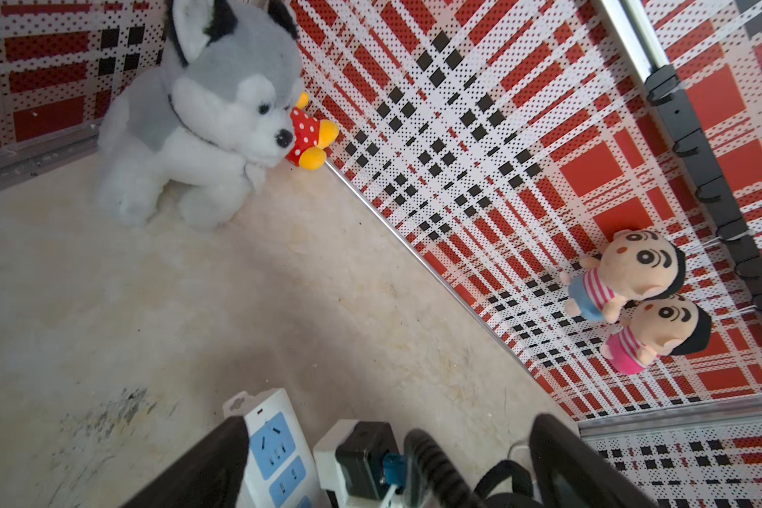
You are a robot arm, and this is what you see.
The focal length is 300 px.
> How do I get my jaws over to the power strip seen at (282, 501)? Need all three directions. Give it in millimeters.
Left 82 mm, down 172 mm, forward 65 mm
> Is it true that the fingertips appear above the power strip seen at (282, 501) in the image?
Yes
